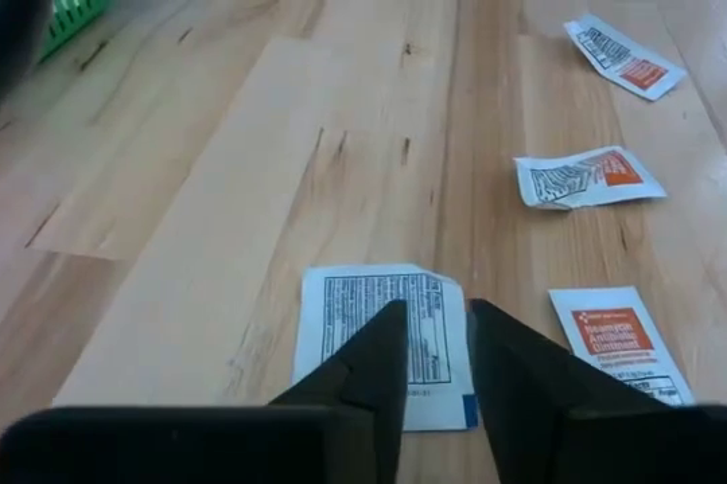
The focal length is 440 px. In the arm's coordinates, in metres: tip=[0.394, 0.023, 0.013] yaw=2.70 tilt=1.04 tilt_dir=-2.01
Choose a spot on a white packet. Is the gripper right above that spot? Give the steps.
White packet: pixel (428, 330)
Where the gripper would land: (435, 360)
Error right in the image ~ -0.001 m
Error up in the image ~ 0.009 m
Image right, in the arm's axes = (cos(yaw), sin(yaw)) = (cos(2.70), sin(2.70)) = (-0.904, 0.427)
Image up, in the arm's axes = (-sin(yaw), cos(yaw)) = (-0.427, -0.904)
Move = error right * image right + error up * image up = -0.001 * (-0.904, 0.427) + 0.009 * (-0.427, -0.904) = (-0.003, -0.009) m
Goal = tip + move = (0.394, 0.023) + (-0.003, -0.009) = (0.391, 0.014) m
Distance to move = sqrt((-0.003)**2 + (-0.009)**2) = 0.009 m
Lined up (within 0.02 m)? 0.009 < 0.02, so yes
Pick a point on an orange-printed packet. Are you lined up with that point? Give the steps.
Orange-printed packet: pixel (609, 338)
Where the gripper would land: (435, 360)
Error right in the image ~ 0.053 m
Error up in the image ~ 0.007 m
Image right, in the arm's axes = (cos(yaw), sin(yaw)) = (cos(2.70), sin(2.70)) = (-0.904, 0.427)
Image up, in the arm's axes = (-sin(yaw), cos(yaw)) = (-0.427, -0.904)
Move = error right * image right + error up * image up = 0.053 * (-0.904, 0.427) + 0.007 * (-0.427, -0.904) = (-0.051, 0.016) m
Goal = tip + move = (0.394, 0.023) + (-0.051, 0.016) = (0.343, 0.039) m
Distance to move = sqrt((-0.051)**2 + 0.016**2) = 0.053 m
Lined up (within 0.02 m)? 0.053 >= 0.02, so no
